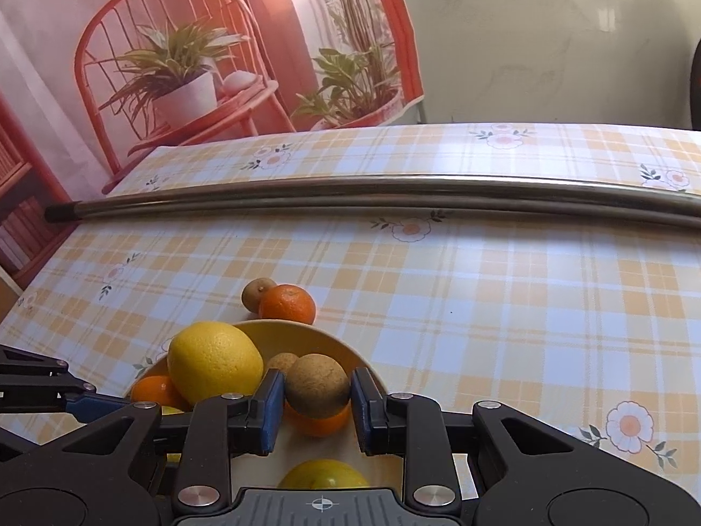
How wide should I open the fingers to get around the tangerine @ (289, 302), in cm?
Something like 2.4 cm.

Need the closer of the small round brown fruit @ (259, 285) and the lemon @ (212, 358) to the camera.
The lemon, it seems.

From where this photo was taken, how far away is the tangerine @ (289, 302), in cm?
Maybe 25.8 cm.

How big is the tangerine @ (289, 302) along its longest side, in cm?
I make the tangerine @ (289, 302) about 3.6 cm.

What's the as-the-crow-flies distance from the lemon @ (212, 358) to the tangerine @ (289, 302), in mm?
Roughly 67 mm in a straight line.

